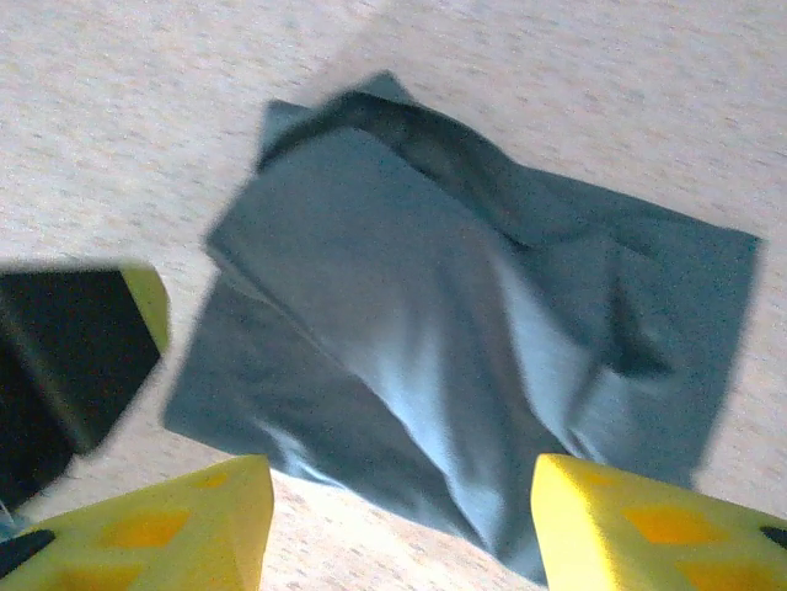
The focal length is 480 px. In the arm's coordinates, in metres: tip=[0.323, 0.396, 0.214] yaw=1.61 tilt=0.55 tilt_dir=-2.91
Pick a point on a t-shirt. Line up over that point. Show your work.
T-shirt: at (467, 320)
Going straight down, the gripper lands at: (436, 394)
Offset right in the picture ≈ 0.016 m
Offset up in the picture ≈ 0.035 m
Picture right, in the arm's axes = (cos(yaw), sin(yaw)) = (cos(1.61), sin(1.61)) = (-0.039, 0.999)
Picture up, in the arm's axes = (-sin(yaw), cos(yaw)) = (-0.999, -0.039)
Move = offset right × picture right + offset up × picture up = 0.016 × (-0.039, 0.999) + 0.035 × (-0.999, -0.039) = (-0.036, 0.015) m
Goal = tip + move = (0.323, 0.396) + (-0.036, 0.015) = (0.287, 0.411) m
Distance to move = √((-0.036)² + 0.015²) = 0.039 m
Lined up before the move (within 0.02 m)? 0.039 ≥ 0.02, so no
